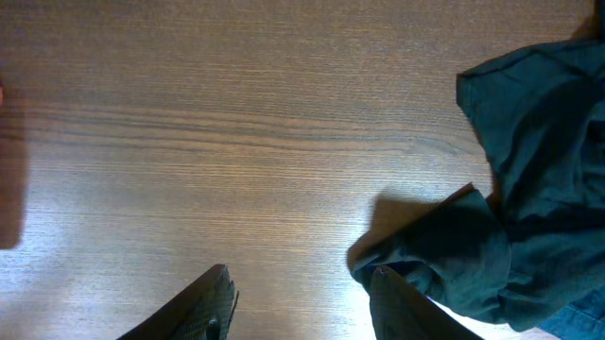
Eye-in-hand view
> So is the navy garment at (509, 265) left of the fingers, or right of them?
right
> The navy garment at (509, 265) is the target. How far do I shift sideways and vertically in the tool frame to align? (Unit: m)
0.182m to the right, 0.116m down
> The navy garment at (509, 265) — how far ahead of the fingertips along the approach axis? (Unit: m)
0.137m
